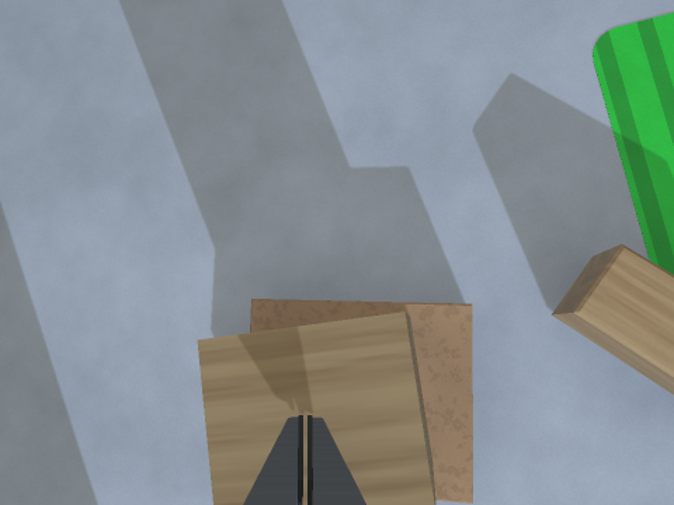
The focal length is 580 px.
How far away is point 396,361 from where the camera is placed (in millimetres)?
168

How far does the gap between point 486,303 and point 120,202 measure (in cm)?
19.7

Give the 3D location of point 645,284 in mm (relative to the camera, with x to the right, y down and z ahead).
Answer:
(116, 12, 224)

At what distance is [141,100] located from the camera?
31.3 centimetres

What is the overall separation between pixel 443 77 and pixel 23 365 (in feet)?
0.88

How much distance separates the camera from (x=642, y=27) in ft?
0.91

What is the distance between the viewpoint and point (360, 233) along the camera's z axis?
0.938ft

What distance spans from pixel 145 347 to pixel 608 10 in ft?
0.93

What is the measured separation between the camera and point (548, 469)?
260 mm

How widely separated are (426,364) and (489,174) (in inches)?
3.90

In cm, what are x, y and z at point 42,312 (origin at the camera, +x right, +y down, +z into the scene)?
(-16.0, 3.2, 30.5)

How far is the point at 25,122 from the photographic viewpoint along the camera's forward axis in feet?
1.06

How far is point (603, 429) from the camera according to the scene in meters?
0.26

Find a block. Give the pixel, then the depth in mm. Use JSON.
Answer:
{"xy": [330, 386], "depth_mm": 169}

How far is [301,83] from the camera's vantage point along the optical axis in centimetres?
30.0
